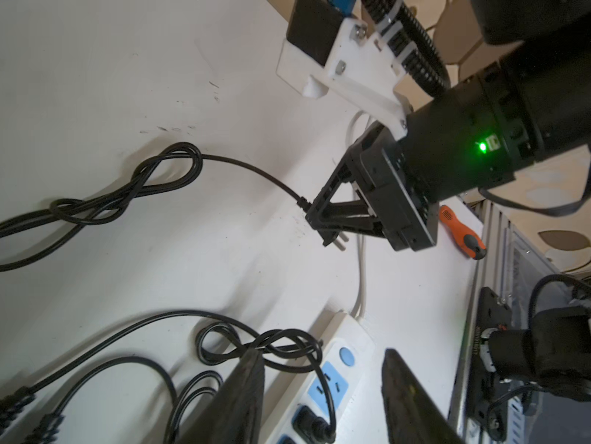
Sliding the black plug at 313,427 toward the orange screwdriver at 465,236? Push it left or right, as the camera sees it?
Right
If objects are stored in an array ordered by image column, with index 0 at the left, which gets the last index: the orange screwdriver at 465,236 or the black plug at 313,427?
The orange screwdriver
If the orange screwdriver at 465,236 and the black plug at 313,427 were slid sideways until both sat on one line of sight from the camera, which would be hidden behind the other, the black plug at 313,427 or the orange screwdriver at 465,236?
The orange screwdriver
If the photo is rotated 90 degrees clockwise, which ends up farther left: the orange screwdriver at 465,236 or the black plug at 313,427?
The black plug
